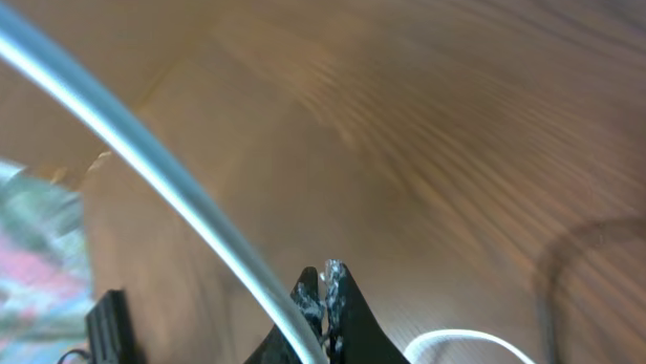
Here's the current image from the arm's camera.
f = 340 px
Question: How far off is the point at column 173, row 270 from whoever took this picture?
(A) 30 cm
(B) 12 cm
(C) 19 cm
(D) 47 cm
Answer: D

Question: need distance the point at column 636, row 84 to the point at column 173, row 270
(A) 53 cm
(B) 91 cm
Answer: A

Question: Find the real distance, not the image one, between the point at column 578, row 158 and the point at column 151, row 344.
(A) 51 cm
(B) 29 cm
Answer: A

